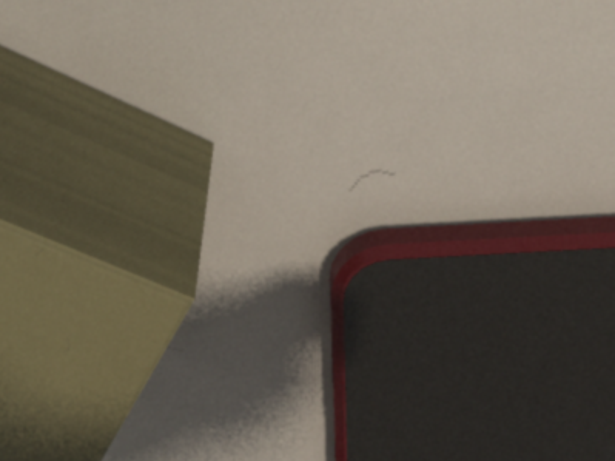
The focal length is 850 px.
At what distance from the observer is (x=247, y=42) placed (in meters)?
0.13

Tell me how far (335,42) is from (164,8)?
1.05 inches

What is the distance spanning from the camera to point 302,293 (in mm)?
154

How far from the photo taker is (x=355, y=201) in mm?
145

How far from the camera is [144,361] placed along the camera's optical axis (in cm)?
10.4

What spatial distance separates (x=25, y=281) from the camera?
3.82 inches

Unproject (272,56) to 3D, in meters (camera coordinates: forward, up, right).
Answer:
(0.131, 0.027, -0.005)

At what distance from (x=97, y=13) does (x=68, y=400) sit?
0.06 metres

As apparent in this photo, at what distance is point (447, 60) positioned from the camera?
132mm

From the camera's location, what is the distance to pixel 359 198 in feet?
0.47

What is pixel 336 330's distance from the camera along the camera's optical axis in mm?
150

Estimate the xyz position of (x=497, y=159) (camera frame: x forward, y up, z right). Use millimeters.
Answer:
(142, 12, 31)
